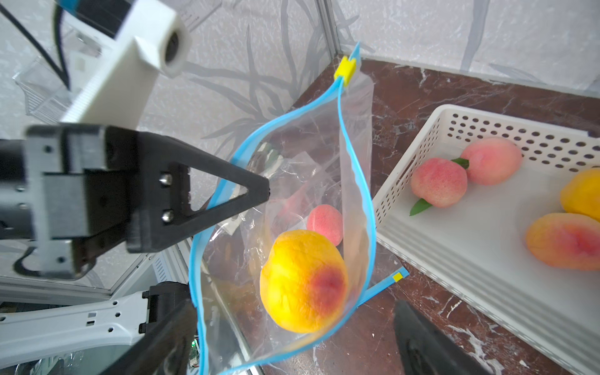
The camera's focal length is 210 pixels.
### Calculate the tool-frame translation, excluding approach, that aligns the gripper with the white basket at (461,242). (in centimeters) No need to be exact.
Right by 27 centimeters, down by 14 centimeters

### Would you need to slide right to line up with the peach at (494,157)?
Yes

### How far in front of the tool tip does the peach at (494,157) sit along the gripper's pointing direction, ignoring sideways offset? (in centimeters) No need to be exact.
24 centimeters

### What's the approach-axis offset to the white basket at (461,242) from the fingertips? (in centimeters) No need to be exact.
21 centimeters

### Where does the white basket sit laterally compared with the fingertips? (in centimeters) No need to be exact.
Right by 27 centimeters

